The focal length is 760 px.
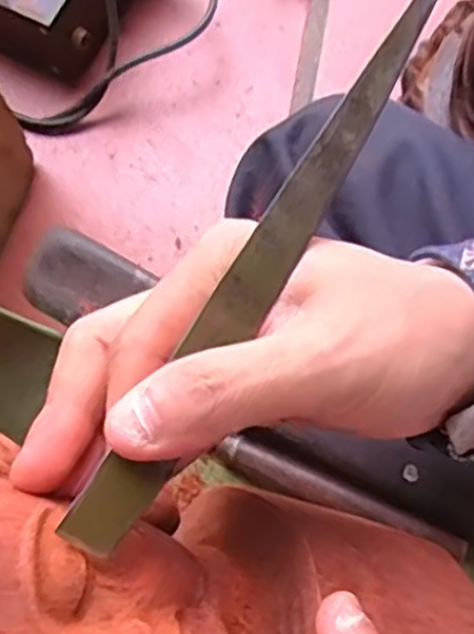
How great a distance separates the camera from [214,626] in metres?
0.208

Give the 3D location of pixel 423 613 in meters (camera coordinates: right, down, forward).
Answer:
(0.058, 0.092, 0.230)

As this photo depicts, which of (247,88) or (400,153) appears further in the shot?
(247,88)

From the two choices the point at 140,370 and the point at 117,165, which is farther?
the point at 117,165

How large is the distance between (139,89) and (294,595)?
1.831 feet

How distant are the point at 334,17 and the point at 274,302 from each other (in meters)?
0.569

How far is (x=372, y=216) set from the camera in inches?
15.83

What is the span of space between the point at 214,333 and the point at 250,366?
0.022 meters

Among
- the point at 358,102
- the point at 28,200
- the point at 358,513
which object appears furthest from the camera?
the point at 28,200

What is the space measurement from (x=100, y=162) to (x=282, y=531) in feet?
1.648

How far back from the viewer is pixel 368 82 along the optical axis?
0.218 m

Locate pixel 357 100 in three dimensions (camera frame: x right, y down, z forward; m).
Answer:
(0.034, -0.060, 0.217)

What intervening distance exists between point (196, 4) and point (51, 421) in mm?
609

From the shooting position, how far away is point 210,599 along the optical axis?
0.696 feet

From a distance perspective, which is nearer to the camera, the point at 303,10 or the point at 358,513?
the point at 358,513

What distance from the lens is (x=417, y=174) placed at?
404 millimetres

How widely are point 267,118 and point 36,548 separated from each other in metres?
0.559

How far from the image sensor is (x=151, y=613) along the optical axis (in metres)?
0.194

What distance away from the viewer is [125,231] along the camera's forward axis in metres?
0.662

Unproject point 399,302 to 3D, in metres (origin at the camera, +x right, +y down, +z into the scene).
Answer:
(0.042, -0.004, 0.198)

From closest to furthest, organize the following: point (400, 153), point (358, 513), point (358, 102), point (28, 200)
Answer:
point (358, 102), point (358, 513), point (400, 153), point (28, 200)

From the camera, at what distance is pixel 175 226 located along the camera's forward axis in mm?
657

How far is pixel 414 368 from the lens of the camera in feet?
0.641
